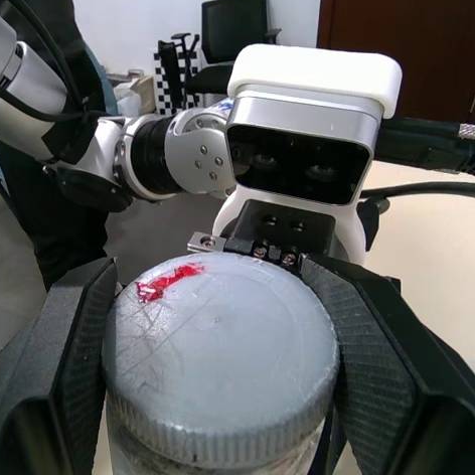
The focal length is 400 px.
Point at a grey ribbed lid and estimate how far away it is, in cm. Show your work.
Position in the image: (220, 364)
Opposite edges: (103, 363), (338, 363)
Span in pixels = 338 - 103 = 235 px
Actual span: about 4.4 cm
Distance = focal length * actual span / span in pixels = 400 * 4.4 / 235 = 7.5 cm
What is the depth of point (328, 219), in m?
0.154
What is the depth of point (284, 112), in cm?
11.9
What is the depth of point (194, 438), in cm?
6.4
